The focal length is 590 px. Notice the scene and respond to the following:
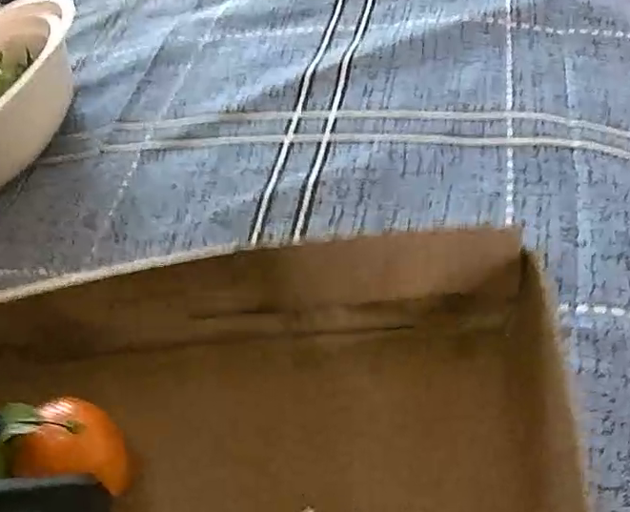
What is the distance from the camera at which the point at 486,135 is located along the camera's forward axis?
218 mm

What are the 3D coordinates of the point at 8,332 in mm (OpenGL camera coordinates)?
(-106, -22, -182)

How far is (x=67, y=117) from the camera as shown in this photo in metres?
0.296

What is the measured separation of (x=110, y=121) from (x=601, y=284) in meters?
0.234

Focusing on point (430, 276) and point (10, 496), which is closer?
point (10, 496)

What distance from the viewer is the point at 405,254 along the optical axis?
14.9 centimetres

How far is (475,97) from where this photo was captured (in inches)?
9.16

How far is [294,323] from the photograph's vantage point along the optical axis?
0.175m

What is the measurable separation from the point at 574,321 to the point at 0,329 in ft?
0.611

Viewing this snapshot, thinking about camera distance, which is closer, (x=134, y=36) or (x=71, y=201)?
(x=71, y=201)

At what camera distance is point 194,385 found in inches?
6.96

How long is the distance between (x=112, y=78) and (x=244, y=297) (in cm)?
20.2

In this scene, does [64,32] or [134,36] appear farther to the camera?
[134,36]

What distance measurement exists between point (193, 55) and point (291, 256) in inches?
7.51

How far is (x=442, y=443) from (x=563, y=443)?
0.139 ft

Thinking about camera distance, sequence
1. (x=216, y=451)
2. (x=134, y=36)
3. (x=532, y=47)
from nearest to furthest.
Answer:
(x=216, y=451), (x=532, y=47), (x=134, y=36)

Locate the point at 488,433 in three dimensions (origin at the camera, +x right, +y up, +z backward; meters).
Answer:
(0.048, -0.046, -0.149)

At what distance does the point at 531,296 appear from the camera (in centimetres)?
14.0

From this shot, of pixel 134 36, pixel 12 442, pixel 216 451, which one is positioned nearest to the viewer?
pixel 12 442

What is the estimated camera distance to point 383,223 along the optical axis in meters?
0.203

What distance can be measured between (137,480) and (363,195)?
124 mm

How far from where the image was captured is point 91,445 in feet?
0.476

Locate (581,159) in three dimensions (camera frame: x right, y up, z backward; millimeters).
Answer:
(98, 40, -202)
